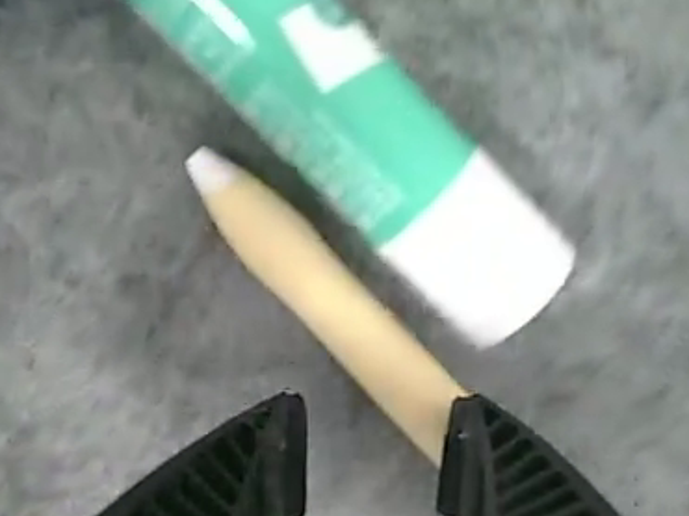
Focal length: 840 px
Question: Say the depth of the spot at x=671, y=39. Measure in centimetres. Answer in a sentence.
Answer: The distance from the camera to the spot at x=671, y=39 is 12.7cm.

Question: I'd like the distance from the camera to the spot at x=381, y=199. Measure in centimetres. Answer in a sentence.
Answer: Seen from the camera, the spot at x=381, y=199 lies at a depth of 11.2cm.

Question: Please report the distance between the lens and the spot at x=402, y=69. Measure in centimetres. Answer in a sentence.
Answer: From the lens, the spot at x=402, y=69 is about 12.6cm away.

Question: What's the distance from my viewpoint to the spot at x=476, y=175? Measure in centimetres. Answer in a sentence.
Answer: The camera sees the spot at x=476, y=175 at a depth of 11.4cm.

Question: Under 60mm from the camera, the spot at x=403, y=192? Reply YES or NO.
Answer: NO

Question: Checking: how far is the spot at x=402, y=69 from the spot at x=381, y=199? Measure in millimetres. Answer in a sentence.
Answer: distance from the spot at x=402, y=69 to the spot at x=381, y=199 is roughly 25mm

